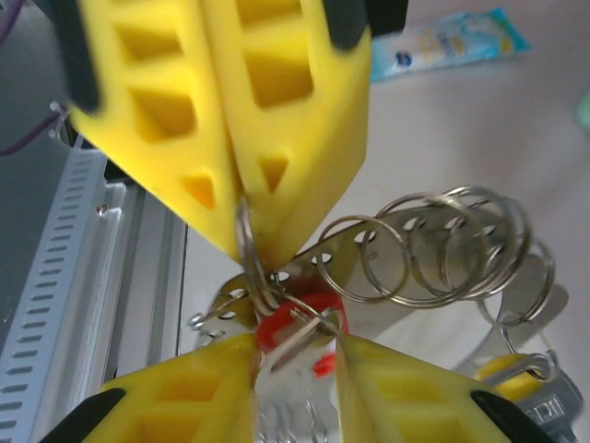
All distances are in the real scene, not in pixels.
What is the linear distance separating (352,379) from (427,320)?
197mm

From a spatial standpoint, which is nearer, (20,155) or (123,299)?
(123,299)

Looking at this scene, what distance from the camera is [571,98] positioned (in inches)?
13.79

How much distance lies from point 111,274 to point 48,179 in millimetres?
142

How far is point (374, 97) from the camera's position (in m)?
0.377

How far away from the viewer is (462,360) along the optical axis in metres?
0.231

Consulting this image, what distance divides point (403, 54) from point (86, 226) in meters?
0.361

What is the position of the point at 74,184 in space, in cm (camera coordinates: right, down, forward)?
(-21.1, -3.6, 34.7)

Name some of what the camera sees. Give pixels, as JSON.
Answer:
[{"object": "yellow-headed key", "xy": [505, 366]}, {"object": "pinched ring", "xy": [245, 232]}, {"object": "red-headed key", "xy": [304, 311]}]

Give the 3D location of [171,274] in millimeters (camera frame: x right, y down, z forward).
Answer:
(-96, 42, 286)

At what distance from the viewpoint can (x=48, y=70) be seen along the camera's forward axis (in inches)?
18.09

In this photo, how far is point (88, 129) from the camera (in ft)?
0.197

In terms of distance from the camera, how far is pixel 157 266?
0.291m

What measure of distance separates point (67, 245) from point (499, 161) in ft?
1.250

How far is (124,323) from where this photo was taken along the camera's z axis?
0.266 m

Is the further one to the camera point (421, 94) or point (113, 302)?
point (421, 94)

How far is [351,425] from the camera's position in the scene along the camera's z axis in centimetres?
7.1

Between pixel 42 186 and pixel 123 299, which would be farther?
pixel 42 186
